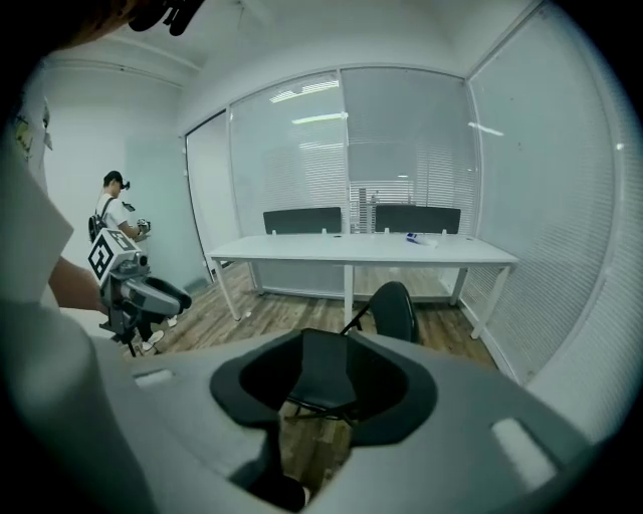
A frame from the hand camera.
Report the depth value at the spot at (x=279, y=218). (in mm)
1456 mm.
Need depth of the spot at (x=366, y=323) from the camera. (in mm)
1308 mm.
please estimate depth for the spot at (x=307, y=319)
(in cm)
141.8 cm.
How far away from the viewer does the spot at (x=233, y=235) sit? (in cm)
250.7 cm.
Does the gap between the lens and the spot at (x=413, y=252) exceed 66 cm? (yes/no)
Yes.
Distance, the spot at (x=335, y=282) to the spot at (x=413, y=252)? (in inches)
37.5 in.
